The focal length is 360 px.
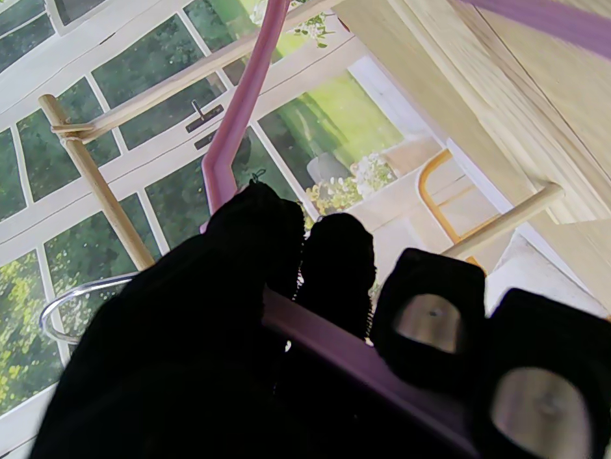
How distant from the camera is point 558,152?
286 mm

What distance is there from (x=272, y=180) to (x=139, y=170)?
0.230 meters

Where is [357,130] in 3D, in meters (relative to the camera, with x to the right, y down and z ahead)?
(0.080, -0.153, 0.562)

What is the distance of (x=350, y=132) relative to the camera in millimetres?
562

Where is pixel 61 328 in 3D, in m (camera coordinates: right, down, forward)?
(-0.360, 0.146, 0.490)

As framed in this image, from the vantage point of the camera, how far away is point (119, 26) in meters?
0.660

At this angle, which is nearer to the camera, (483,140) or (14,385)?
(483,140)

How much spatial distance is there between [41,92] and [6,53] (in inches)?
5.72

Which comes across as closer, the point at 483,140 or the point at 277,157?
the point at 483,140

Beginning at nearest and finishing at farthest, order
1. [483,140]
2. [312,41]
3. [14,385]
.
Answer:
[483,140] < [14,385] < [312,41]

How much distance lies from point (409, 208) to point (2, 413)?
638mm

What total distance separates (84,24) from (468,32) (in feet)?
2.396

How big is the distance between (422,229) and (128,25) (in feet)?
2.158

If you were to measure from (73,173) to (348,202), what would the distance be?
46.4 cm

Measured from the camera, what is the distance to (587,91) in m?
0.239

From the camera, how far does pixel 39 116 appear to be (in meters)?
0.611

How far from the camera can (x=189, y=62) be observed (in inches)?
24.49

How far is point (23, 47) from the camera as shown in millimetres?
663

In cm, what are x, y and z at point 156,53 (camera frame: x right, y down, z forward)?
(-27.7, -32.5, 63.5)

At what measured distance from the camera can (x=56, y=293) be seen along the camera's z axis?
0.506 meters

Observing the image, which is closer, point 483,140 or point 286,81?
point 483,140

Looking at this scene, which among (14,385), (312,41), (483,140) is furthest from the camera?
(312,41)

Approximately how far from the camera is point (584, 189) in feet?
0.932
